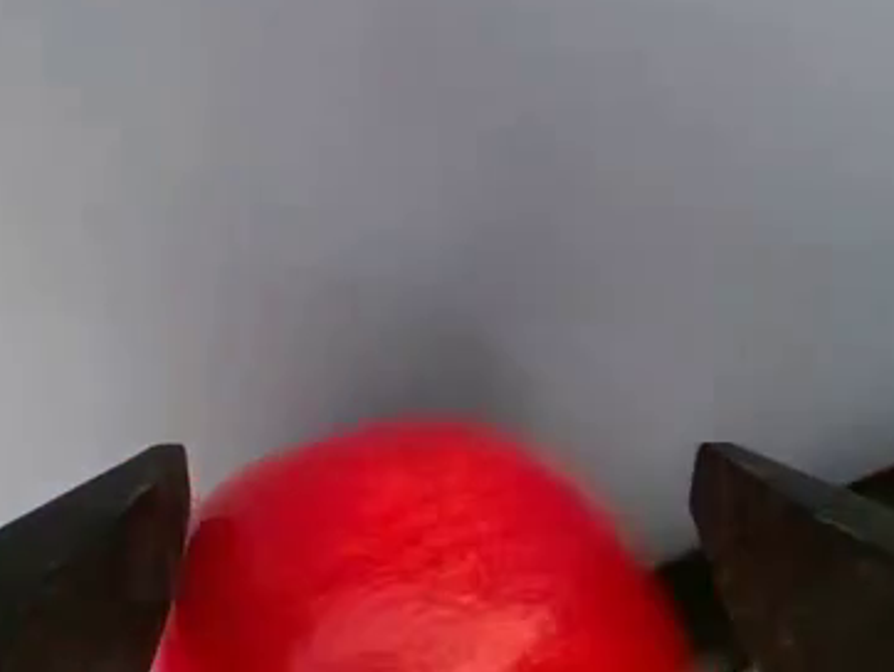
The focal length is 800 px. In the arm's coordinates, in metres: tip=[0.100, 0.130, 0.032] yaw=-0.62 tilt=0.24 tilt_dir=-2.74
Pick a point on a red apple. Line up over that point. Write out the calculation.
Red apple: at (426, 609)
Where the gripper would land: (438, 472)
Error right in the image ≈ -0.001 m
Error up in the image ≈ -0.008 m
Image right, in the arm's axes = (cos(yaw), sin(yaw)) = (cos(-0.62), sin(-0.62)) = (0.814, -0.581)
Image up, in the arm's axes = (-sin(yaw), cos(yaw)) = (0.581, 0.814)
Move = error right × image right + error up × image up = -0.001 × (0.814, -0.581) + (-0.008) × (0.581, 0.814) = (-0.005, -0.006) m
New position = tip + move = (0.100, 0.130) + (-0.005, -0.006) = (0.095, 0.124) m
Length of the move = √((-0.005)² + (-0.006)²) = 0.008 m
Lined up to begin with (within 0.02 m)? 0.008 < 0.02, so yes
